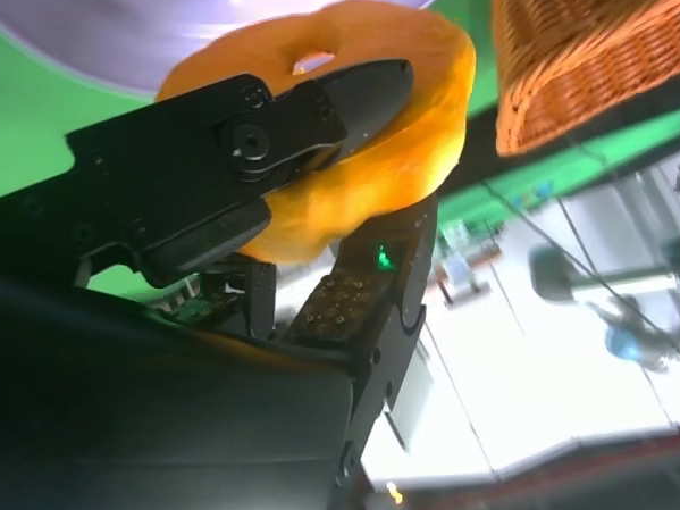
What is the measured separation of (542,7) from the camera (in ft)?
0.698

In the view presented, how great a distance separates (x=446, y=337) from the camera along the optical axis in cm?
180.4

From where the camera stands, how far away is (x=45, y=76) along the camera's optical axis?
0.184m

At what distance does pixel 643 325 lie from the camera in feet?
4.665

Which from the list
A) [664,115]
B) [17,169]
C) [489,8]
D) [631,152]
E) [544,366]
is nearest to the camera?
[17,169]

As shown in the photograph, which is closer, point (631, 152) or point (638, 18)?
point (638, 18)

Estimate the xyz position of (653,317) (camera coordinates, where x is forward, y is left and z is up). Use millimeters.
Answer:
(1464, -1068, -213)

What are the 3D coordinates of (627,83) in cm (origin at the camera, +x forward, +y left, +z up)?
(33.0, -22.0, 13.1)

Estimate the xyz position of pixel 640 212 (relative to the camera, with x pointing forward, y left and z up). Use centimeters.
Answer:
(137.5, -96.1, 13.4)

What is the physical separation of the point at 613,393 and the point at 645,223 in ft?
2.235

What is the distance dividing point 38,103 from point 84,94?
19 mm

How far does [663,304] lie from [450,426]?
3.002ft

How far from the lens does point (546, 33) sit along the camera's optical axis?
0.675 ft

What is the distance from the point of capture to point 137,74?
8.06 inches

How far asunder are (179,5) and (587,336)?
1836mm

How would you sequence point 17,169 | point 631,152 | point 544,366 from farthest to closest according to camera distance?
point 544,366
point 631,152
point 17,169

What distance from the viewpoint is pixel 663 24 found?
1.031 ft

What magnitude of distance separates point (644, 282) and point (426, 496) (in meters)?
1.512

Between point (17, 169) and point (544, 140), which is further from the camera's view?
point (544, 140)

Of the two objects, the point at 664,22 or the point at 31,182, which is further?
the point at 664,22

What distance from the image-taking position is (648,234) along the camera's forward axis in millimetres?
1359

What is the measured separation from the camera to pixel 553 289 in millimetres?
1323

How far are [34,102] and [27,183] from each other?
73 millimetres
